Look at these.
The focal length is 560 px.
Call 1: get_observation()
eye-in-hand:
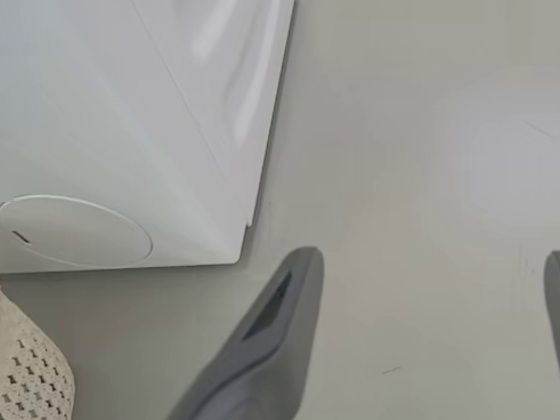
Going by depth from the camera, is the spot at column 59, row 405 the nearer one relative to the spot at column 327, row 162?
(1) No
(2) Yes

2

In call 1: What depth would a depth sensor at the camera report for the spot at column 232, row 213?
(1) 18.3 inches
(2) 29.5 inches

1

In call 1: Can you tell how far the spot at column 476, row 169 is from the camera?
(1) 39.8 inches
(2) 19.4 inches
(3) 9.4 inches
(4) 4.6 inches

2

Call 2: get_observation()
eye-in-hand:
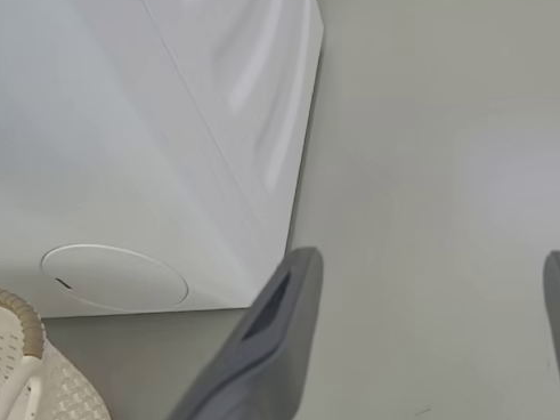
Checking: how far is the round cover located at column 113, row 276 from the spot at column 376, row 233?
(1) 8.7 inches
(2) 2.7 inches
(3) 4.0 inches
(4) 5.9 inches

1

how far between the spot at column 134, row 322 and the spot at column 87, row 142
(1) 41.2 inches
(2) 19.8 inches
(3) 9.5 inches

3

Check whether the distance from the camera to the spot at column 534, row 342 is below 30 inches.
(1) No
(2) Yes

2

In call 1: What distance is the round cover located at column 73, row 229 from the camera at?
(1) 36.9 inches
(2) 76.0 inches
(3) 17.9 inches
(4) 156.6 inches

3

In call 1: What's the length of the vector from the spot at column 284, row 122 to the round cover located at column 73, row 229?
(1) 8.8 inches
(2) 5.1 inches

1

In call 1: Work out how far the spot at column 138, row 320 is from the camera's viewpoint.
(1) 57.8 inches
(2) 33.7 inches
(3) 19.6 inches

3

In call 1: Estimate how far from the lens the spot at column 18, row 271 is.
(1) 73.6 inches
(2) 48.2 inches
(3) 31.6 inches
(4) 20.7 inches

4

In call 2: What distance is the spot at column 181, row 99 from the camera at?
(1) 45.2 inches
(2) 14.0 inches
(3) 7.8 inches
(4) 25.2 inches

2

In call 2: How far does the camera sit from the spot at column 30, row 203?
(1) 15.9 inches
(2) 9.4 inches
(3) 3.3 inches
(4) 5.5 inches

1

